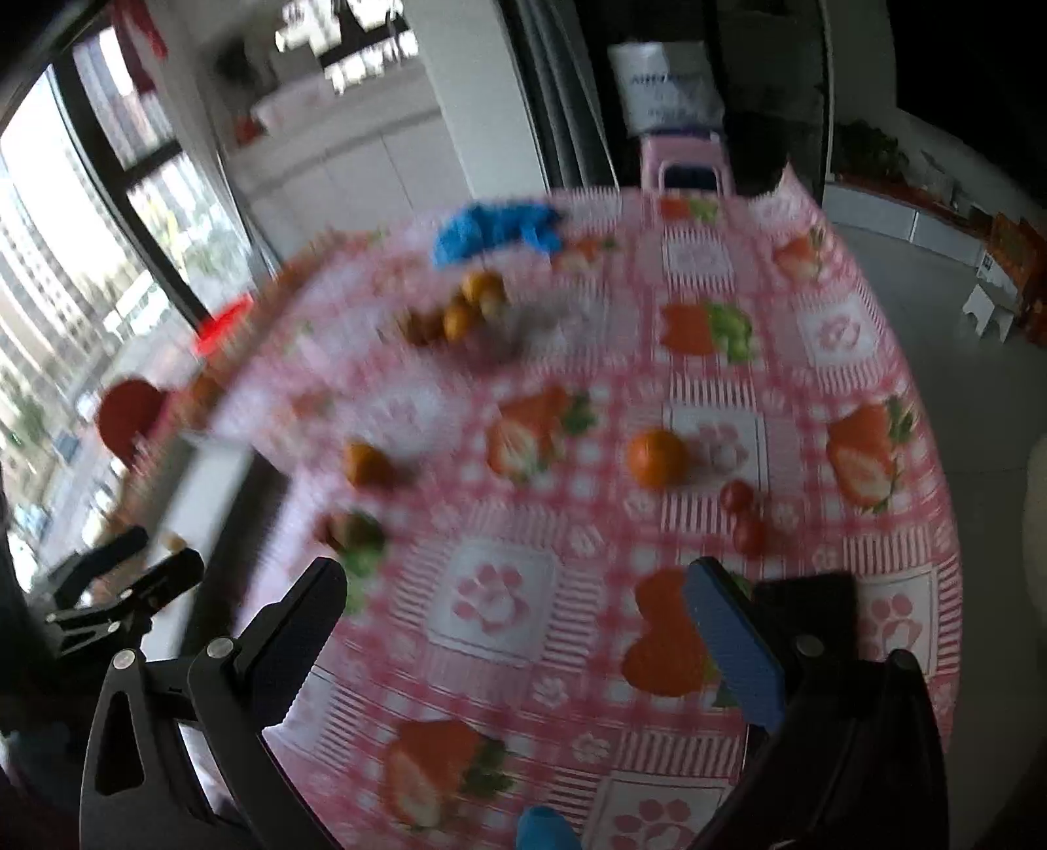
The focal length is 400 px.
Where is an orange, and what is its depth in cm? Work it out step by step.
Position in the image: (656, 456)
Edges: (650, 430), (664, 486)
Apparent size = √((664 - 650)² + (486 - 430)²) = 58 px
Actual size ≈ 3.4 cm
Distance from the camera = focal length × actual size / apparent size = 400 × 3.4 / 58 = 23.4 cm
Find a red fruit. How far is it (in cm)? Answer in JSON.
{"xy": [750, 532], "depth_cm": 19.3}
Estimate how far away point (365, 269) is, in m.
0.52
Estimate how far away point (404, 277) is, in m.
0.47
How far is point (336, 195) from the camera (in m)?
1.29
